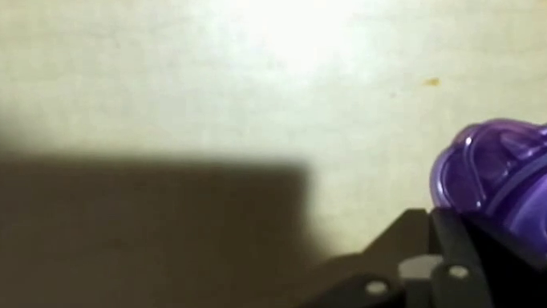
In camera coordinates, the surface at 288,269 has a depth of 172mm.
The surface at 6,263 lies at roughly 158mm from the camera.
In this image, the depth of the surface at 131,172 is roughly 162mm.
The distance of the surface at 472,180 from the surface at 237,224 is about 70mm.
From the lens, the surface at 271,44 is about 166mm away.
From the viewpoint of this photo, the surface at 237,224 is 168mm away.
